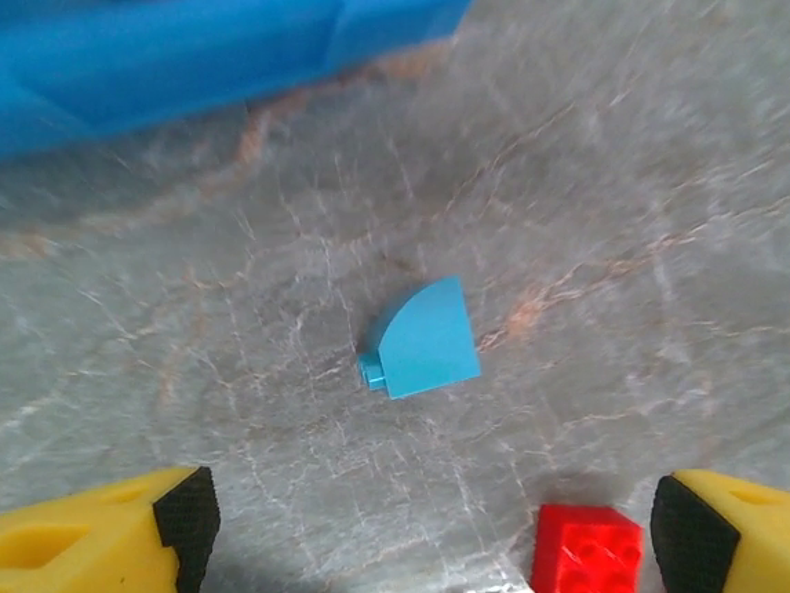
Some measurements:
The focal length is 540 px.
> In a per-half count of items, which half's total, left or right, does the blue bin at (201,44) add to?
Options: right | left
left
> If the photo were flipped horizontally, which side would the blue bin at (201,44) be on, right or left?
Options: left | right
right
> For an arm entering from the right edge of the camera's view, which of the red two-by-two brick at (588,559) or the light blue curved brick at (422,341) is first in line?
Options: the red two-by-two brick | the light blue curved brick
the red two-by-two brick
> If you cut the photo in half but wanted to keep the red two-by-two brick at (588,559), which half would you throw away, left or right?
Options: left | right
left
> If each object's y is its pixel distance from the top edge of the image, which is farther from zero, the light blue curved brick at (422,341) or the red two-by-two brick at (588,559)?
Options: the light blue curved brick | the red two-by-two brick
the red two-by-two brick
